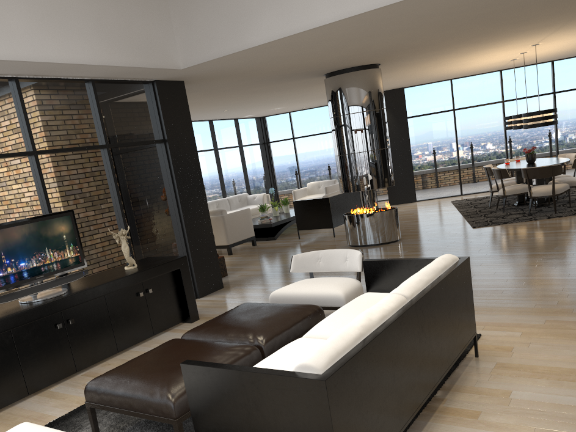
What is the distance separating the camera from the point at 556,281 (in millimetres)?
5243

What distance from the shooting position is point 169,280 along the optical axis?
18.9 ft

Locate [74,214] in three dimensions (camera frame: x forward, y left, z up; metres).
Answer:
(5.71, 2.23, 0.01)

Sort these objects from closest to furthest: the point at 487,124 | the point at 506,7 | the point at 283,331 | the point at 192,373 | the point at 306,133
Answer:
the point at 192,373 < the point at 283,331 < the point at 506,7 < the point at 487,124 < the point at 306,133

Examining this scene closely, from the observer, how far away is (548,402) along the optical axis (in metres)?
3.01

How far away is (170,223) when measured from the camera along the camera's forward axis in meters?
6.80

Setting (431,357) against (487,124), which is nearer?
(431,357)

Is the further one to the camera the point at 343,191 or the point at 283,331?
the point at 343,191

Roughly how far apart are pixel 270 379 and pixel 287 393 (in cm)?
9

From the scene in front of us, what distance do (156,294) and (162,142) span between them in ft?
6.79

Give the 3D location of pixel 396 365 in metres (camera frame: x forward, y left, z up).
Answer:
(2.62, -0.54, -0.74)

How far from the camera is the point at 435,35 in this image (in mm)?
6688

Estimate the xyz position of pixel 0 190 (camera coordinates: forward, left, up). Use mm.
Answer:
(5107, 2667, 232)

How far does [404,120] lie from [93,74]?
884 centimetres

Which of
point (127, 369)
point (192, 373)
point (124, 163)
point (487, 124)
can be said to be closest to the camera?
point (192, 373)

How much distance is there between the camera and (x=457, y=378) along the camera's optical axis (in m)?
3.51

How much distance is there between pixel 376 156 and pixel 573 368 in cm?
539

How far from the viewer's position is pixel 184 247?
6.90m

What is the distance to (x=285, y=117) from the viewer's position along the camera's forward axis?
15.0 meters

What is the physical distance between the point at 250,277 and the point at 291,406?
5573mm

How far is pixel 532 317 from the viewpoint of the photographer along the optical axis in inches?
173

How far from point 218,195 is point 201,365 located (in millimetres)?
11199

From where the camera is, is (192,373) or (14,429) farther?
(14,429)
